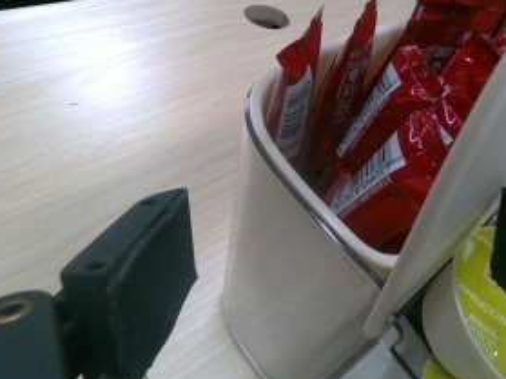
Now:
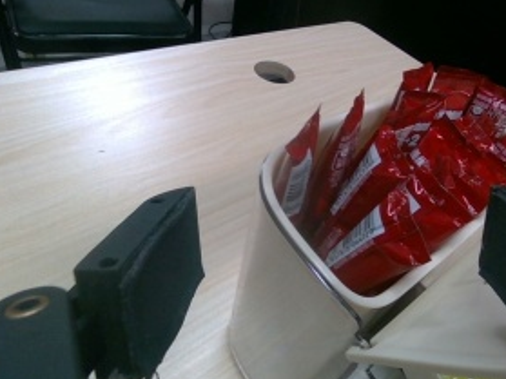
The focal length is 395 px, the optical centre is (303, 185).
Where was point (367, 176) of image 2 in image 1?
[383, 104]
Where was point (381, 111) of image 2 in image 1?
[394, 34]
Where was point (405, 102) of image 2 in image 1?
[426, 16]
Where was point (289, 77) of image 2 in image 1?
[283, 22]
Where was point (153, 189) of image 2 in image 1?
[133, 145]
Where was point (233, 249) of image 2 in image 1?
[225, 208]
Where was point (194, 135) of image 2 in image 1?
[179, 84]
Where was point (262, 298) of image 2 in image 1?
[256, 259]
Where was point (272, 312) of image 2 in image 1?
[269, 276]
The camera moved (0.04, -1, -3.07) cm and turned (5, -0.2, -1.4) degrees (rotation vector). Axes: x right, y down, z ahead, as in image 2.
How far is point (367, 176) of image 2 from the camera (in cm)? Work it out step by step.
Match in image 1: (383, 104)
Lens distortion: small
Without the rotation = (383, 104) rotated by (-5, 0.2, 1.4) degrees = (385, 141)
Disparity in y = 141 - 176 = -35 px
Pixels from centre = 141 - 185 = -44 px
Depth = (focal length · move down - pixels from centre · move ahead) / disparity = (395 · (-1) - (-44) · (-3.07)) / (-35) = (-395 - 135.08) / (-35) = -530.08 / (-35) = 15.1 cm
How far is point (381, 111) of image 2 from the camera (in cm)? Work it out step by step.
Match in image 1: (394, 34)
Lens distortion: small
Without the rotation = (394, 34) rotated by (-5, 0.2, 1.4) degrees = (396, 74)
Disparity in y = 74 - 111 = -37 px
Pixels from centre = 74 - 185 = -111 px
Depth = (focal length · move down - pixels from centre · move ahead) / disparity = (395 · (-1) - (-111) · (-3.07)) / (-37) = (-395 - 340.77) / (-37) = -735.77 / (-37) = 19.9 cm
